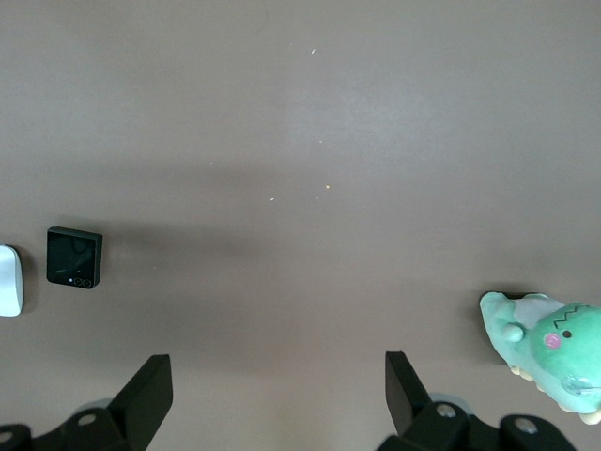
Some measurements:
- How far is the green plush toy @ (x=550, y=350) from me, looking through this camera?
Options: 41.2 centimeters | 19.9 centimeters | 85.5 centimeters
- 41.2 centimeters
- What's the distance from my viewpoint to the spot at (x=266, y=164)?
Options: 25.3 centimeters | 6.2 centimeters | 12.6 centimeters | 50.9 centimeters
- 50.9 centimeters
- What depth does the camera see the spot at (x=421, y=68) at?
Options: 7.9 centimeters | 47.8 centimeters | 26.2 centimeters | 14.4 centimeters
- 47.8 centimeters
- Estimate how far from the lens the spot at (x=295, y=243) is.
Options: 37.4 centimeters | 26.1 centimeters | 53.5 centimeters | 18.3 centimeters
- 53.5 centimeters
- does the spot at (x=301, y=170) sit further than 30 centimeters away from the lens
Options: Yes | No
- Yes
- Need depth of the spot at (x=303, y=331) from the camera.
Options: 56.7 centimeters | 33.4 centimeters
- 56.7 centimeters
